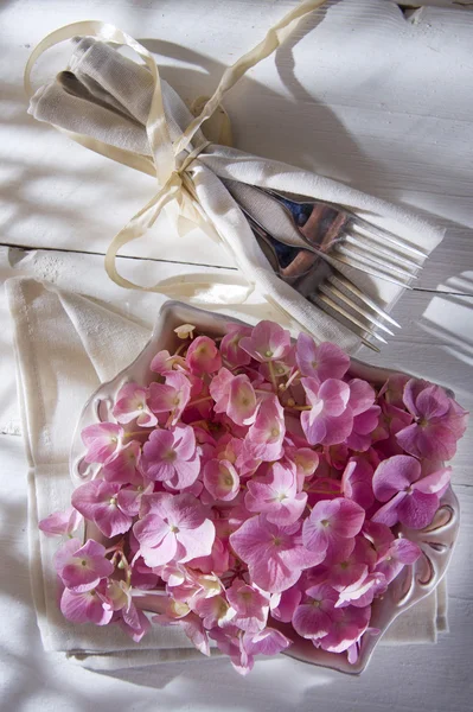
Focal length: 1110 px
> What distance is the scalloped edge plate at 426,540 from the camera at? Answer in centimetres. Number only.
54.9
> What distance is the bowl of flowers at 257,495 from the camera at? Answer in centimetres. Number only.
49.9
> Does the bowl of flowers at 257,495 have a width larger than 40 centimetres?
no
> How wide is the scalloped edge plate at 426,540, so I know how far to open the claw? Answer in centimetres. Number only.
18.8
